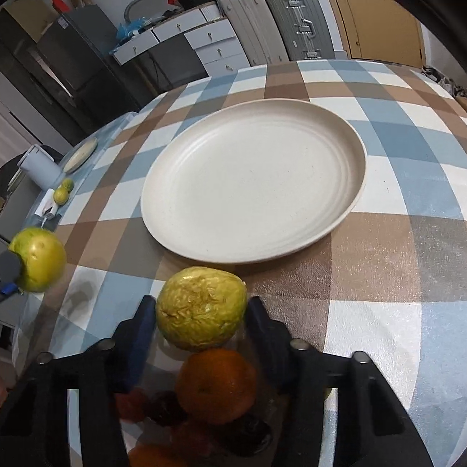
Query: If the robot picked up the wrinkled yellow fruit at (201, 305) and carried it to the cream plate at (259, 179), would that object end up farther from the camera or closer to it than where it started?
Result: farther
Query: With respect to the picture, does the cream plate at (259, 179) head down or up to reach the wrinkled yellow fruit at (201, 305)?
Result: down
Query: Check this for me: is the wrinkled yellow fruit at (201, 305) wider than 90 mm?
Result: nope
